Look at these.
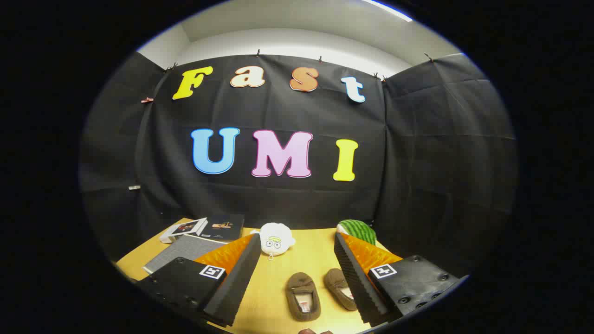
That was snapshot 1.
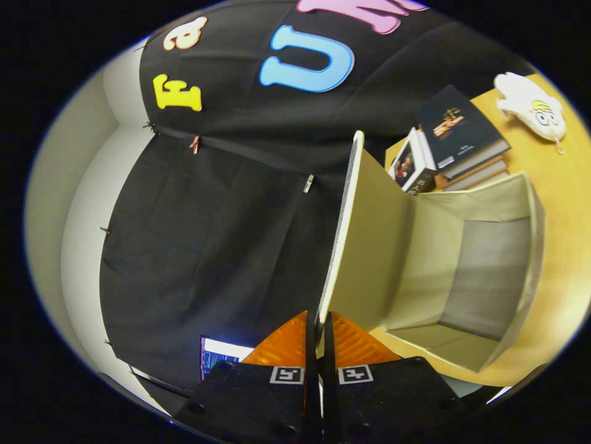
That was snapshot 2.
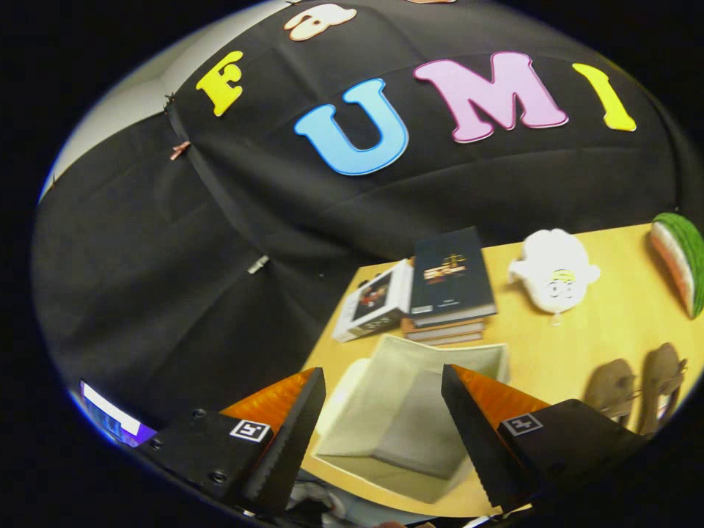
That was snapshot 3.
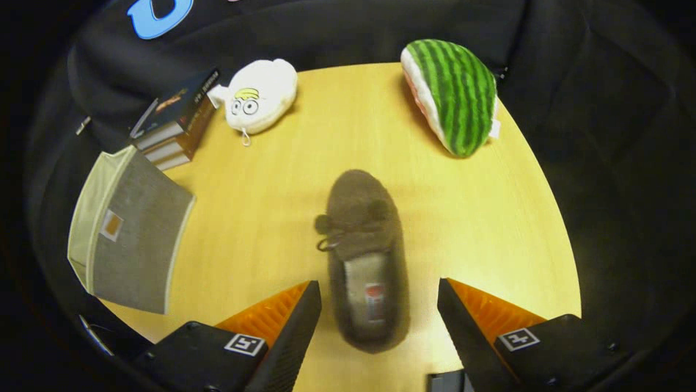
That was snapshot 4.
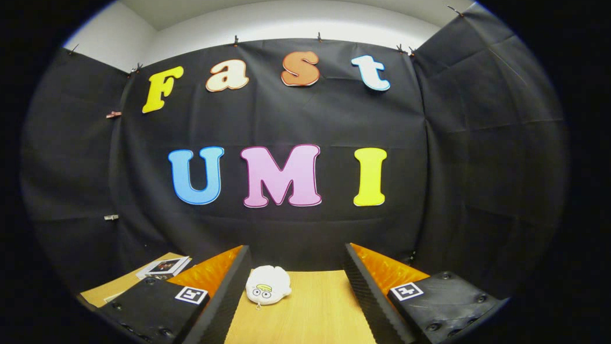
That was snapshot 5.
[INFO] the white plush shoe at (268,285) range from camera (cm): 51.0
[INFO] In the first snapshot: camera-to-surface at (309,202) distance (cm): 98.7
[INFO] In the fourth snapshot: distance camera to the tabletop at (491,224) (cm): 27.4
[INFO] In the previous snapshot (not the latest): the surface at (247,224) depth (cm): 34.2
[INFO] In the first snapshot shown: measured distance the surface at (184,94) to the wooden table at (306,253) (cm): 138.9
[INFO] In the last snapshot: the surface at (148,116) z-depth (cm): 81.4
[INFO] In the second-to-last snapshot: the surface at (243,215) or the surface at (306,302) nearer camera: surface at (306,302)
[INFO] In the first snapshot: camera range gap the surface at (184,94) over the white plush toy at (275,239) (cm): 15.7
